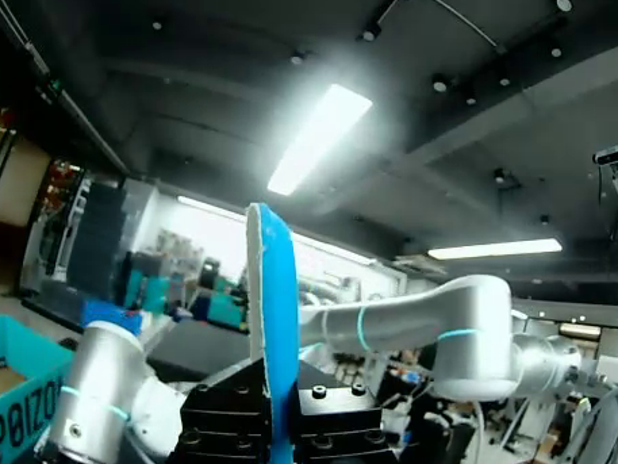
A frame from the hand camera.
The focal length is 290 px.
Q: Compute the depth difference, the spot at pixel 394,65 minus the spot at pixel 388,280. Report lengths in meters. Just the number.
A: -3.14
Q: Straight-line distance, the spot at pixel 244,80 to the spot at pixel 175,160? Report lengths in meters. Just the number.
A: 2.76
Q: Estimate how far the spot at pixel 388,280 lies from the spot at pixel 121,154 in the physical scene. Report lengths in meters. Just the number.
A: 5.14
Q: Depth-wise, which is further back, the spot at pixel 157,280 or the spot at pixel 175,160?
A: spot at pixel 175,160
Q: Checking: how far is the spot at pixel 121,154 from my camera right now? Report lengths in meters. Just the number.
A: 3.83
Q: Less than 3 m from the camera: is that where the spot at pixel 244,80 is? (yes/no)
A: Yes.
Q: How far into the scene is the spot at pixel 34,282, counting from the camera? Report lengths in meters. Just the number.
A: 2.29
